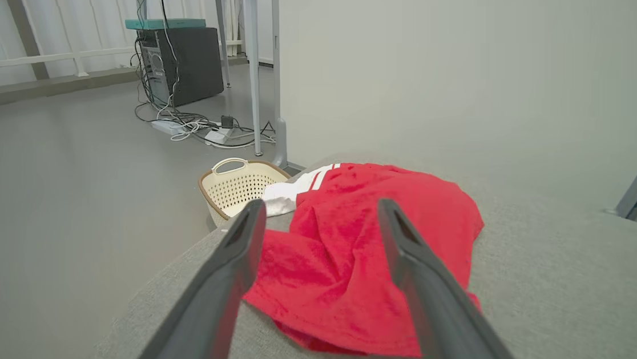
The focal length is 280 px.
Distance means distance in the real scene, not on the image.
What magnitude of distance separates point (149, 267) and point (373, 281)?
2.276 feet

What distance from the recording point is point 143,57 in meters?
1.596

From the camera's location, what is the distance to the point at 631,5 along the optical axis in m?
0.457

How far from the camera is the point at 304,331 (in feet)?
0.590

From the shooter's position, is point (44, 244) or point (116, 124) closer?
point (44, 244)

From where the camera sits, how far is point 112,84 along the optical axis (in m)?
2.171

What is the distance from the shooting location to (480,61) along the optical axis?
24.47 inches

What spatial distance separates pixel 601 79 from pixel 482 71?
0.223 m

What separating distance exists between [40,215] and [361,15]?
1112 millimetres

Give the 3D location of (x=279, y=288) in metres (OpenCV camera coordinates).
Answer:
(-0.031, 0.089, 0.227)

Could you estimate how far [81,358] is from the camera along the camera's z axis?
51.0cm

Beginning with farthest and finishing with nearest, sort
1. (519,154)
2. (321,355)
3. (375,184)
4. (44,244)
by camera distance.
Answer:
(44,244) → (519,154) → (375,184) → (321,355)

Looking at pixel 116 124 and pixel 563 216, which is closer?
pixel 563 216

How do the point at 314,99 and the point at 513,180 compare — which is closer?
the point at 513,180

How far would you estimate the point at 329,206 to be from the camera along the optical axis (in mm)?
279

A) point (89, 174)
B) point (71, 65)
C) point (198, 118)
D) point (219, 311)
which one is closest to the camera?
point (219, 311)

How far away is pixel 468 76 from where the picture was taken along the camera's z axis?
0.647 metres

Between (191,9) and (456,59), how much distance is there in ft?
8.281

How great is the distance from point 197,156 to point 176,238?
0.524 meters

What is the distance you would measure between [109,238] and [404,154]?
869mm

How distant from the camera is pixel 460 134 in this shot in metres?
0.708

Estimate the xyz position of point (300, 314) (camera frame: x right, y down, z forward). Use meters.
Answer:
(-0.013, 0.098, 0.201)

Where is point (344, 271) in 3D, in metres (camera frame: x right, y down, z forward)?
(0.022, 0.078, 0.233)
